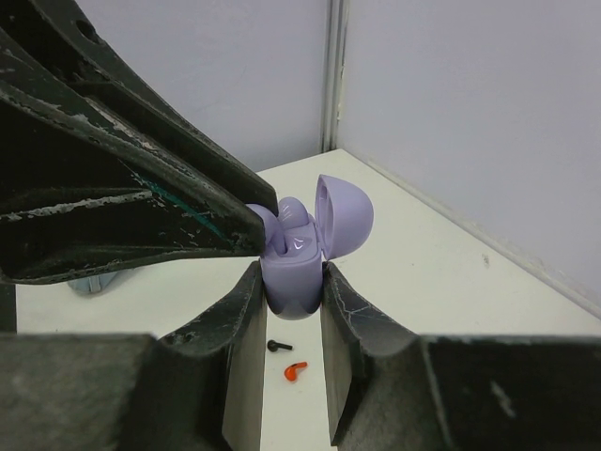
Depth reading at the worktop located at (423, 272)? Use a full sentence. Measured from the camera, the worktop located at (423, 272) is 22.9 inches away.
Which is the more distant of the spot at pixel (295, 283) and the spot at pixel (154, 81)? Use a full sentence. As for the spot at pixel (295, 283) and the spot at pixel (154, 81), the farther away is the spot at pixel (154, 81).
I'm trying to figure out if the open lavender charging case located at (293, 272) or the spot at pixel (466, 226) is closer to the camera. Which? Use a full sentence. Checking the open lavender charging case located at (293, 272) against the spot at pixel (466, 226), the one with less depth is the open lavender charging case located at (293, 272).
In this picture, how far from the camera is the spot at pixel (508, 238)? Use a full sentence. The depth at the spot at pixel (508, 238) is 23.9 inches.
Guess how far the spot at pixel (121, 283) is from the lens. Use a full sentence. The spot at pixel (121, 283) has a depth from the camera of 21.9 inches.
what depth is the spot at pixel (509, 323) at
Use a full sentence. From the lens, the spot at pixel (509, 323) is about 19.9 inches away.
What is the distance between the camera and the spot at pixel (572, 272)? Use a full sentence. In this image, the depth of the spot at pixel (572, 272) is roughly 21.1 inches.
